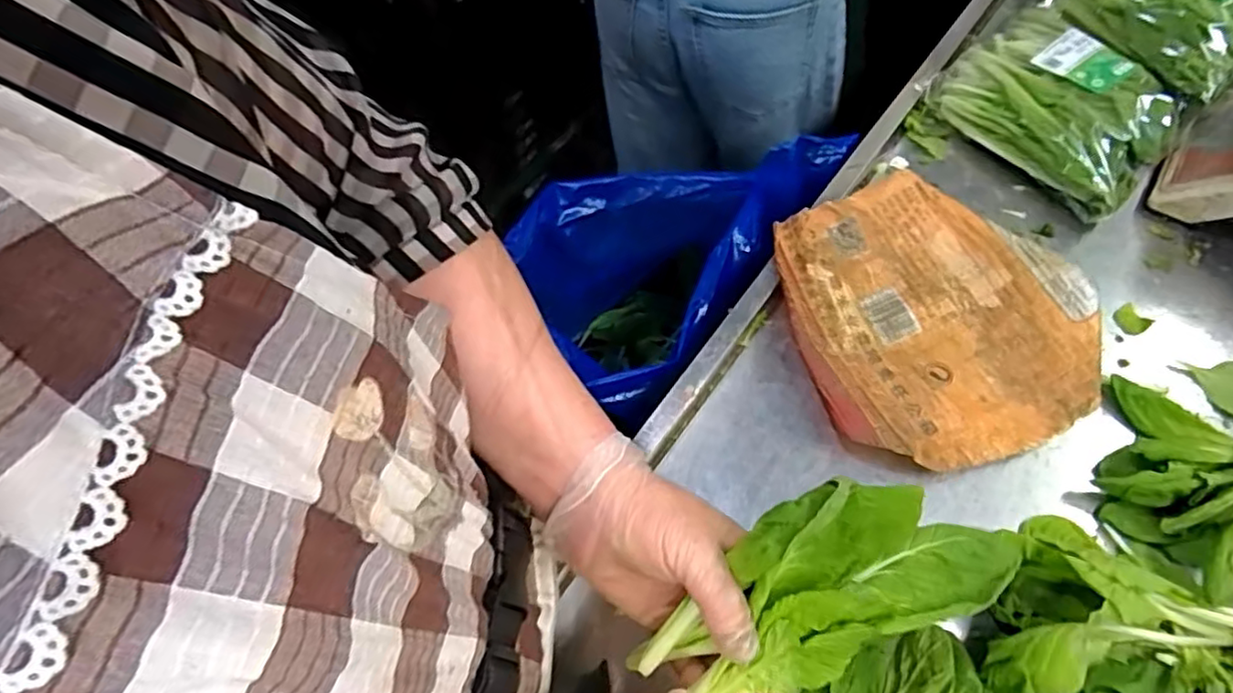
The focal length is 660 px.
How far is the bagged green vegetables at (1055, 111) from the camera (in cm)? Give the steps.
Opposite edges: (962, 53), (1142, 179)
Physical size ~ 21.8 cm
Apparent size = sqrt((1142 - 962)**2 + (179 - 53)**2) = 220 px
Depth = focal length * physical size / apparent size = 660 * 21.8 / 220 = 65.4 cm
